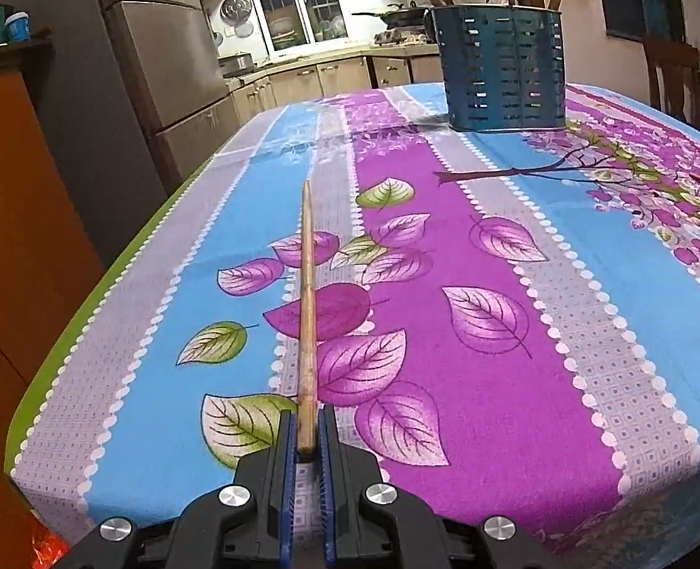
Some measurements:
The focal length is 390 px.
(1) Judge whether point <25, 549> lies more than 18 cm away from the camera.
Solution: Yes.
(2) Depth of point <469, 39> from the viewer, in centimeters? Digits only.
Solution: 32.0
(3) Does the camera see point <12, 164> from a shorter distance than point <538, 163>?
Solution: No.
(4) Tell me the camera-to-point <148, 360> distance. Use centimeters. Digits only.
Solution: 17.2
